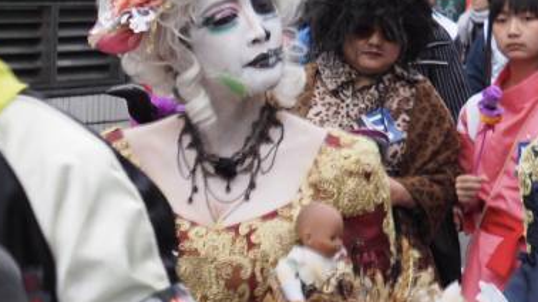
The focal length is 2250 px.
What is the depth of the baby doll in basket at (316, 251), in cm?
385.5
